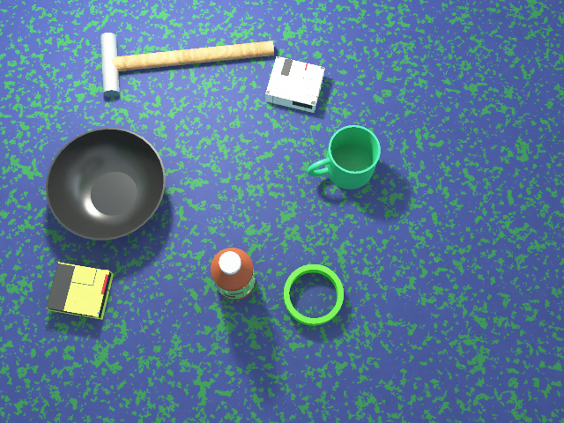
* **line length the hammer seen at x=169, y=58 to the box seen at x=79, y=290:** 41.9 centimetres
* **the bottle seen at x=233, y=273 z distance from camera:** 94.5 centimetres
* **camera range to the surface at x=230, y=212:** 110.6 centimetres
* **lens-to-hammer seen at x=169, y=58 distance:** 115.9 centimetres
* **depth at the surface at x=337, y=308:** 103.8 centimetres
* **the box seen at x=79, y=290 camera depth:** 103.8 centimetres
